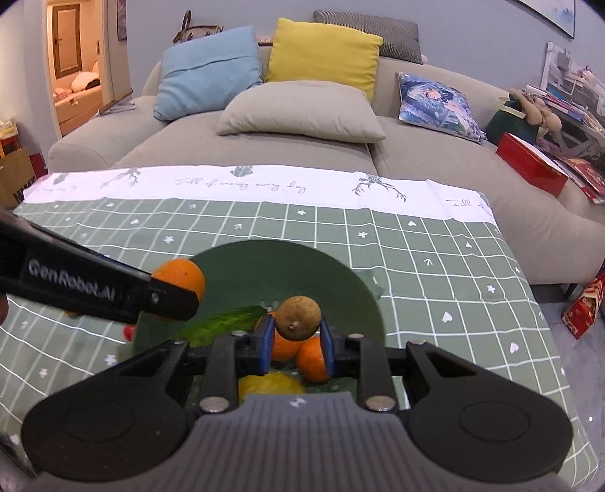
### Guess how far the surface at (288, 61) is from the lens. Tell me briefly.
I'd say 91 cm.

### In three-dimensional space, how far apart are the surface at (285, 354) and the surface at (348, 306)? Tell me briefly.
Approximately 7 cm.

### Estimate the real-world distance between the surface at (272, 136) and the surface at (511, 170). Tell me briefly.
Looks like 76 cm.

